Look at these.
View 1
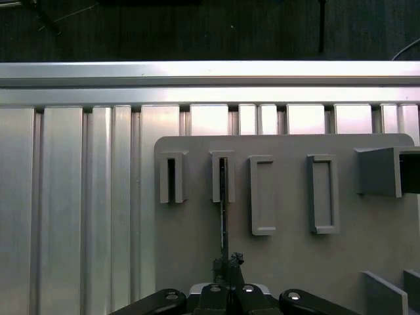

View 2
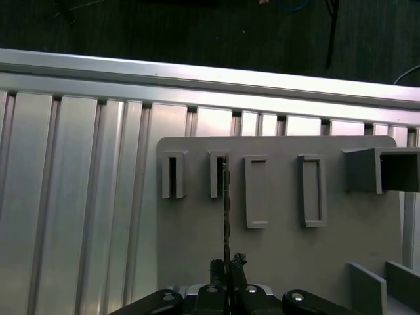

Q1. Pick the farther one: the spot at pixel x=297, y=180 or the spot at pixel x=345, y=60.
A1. spot at pixel x=345, y=60

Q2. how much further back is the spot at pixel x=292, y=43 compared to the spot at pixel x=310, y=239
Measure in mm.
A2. 859

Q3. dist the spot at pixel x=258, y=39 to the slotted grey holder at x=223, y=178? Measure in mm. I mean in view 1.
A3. 1026

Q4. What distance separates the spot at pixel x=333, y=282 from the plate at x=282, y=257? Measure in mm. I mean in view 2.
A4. 48

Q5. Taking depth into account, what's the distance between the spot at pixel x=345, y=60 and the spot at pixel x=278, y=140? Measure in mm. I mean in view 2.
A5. 1088

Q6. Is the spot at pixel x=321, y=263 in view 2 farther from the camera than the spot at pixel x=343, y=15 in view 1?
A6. No

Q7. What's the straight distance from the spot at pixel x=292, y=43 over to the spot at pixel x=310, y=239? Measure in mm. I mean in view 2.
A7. 1056

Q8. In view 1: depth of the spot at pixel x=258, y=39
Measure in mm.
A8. 1053

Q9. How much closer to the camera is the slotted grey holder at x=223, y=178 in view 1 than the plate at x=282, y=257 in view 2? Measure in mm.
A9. 33

